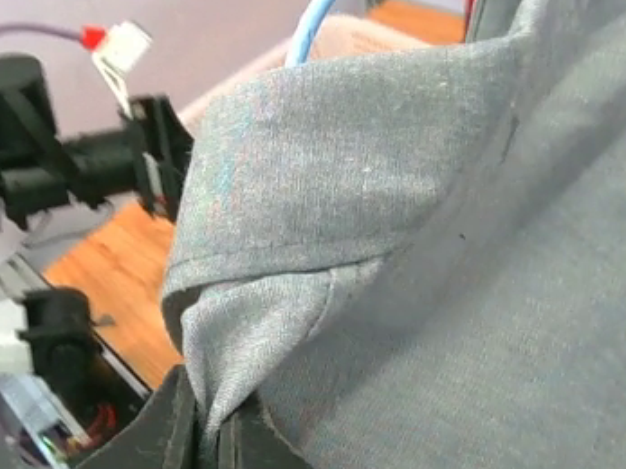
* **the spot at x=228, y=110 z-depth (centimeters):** 13.4
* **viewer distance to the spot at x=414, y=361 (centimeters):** 17.5
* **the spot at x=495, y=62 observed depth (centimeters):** 14.6
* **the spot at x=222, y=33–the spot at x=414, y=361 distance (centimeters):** 97.0
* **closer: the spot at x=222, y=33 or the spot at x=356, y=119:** spot at x=356, y=119
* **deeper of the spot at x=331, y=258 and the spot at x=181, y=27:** spot at x=181, y=27
